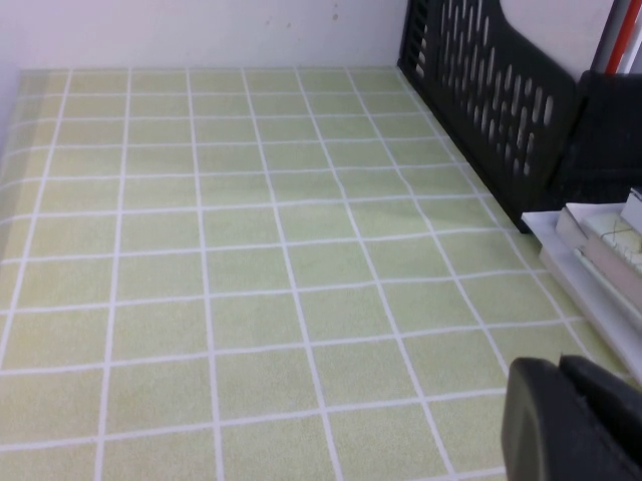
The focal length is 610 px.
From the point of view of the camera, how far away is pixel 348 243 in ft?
1.29

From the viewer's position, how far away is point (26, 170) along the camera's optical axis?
0.43m

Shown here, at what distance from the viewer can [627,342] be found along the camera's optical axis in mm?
320

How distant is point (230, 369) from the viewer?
30.8 cm

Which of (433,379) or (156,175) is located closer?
(433,379)

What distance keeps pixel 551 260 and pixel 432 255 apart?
71mm

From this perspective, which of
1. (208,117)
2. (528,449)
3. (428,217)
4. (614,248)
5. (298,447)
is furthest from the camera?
(208,117)

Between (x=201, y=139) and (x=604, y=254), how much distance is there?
11.87 inches

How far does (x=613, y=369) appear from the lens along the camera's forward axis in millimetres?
329

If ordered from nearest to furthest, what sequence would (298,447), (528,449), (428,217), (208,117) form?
1. (528,449)
2. (298,447)
3. (428,217)
4. (208,117)

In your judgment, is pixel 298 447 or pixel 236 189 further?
pixel 236 189

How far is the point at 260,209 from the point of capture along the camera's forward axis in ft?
1.36

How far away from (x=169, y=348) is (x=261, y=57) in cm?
36.3

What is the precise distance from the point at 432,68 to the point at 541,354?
0.30 metres

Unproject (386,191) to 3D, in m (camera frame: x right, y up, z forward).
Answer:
(0.046, 0.040, 0.444)

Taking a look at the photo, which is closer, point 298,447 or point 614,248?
point 298,447

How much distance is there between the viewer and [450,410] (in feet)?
0.99

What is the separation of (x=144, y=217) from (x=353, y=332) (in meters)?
0.16

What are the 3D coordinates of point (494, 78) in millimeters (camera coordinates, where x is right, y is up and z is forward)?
(124, 123, 445)

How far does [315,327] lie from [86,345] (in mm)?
119

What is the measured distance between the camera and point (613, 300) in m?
0.33

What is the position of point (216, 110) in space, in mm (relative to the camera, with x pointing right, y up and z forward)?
(-91, 116, 519)

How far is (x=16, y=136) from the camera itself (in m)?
0.46
